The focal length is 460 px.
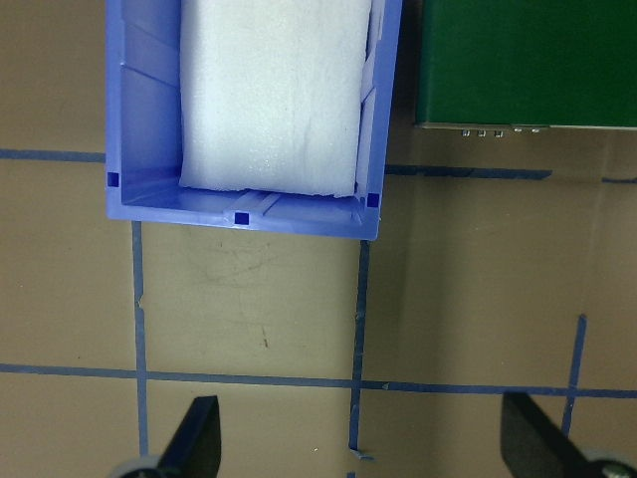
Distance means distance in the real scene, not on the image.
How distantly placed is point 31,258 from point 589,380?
62.2cm

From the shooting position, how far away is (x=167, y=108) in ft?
1.322

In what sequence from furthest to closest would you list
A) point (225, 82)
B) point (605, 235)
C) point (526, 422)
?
point (605, 235), point (225, 82), point (526, 422)

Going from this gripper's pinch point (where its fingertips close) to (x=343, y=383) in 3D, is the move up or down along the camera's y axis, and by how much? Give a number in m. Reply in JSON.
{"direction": "down", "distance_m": 0.102}

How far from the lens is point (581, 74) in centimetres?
37.8

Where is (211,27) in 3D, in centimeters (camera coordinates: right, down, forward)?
(-9.7, -19.0, 41.0)

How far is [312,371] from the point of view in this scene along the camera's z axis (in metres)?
0.512

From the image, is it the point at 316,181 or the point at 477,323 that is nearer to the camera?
the point at 316,181

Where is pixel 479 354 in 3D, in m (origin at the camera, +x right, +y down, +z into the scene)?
(0.173, 0.124, 0.506)

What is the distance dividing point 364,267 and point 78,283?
0.307 m

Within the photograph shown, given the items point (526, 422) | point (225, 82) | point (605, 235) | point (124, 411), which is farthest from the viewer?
point (124, 411)

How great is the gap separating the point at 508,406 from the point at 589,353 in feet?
1.448

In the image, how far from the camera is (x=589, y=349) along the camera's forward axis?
504mm

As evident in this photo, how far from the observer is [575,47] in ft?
1.228

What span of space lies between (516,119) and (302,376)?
1.106 ft

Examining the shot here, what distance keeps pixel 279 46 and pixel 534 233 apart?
315 mm

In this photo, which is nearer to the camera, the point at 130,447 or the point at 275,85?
the point at 275,85

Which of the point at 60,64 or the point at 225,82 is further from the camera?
the point at 60,64

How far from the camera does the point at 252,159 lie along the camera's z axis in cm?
43.2

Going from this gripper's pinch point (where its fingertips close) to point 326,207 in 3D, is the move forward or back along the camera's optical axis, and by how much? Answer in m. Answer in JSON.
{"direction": "forward", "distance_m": 0.242}

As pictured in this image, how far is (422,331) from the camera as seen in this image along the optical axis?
50.1cm

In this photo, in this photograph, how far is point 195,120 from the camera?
16.72 inches

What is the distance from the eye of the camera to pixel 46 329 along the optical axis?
50.5 centimetres

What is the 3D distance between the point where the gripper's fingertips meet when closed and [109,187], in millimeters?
258

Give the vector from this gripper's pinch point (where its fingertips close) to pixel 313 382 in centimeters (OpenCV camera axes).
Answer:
(-2.1, 10.1, 35.4)

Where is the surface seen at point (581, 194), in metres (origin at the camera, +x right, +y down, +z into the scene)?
(0.266, -0.047, 0.471)

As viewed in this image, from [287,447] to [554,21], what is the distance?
49.9 cm
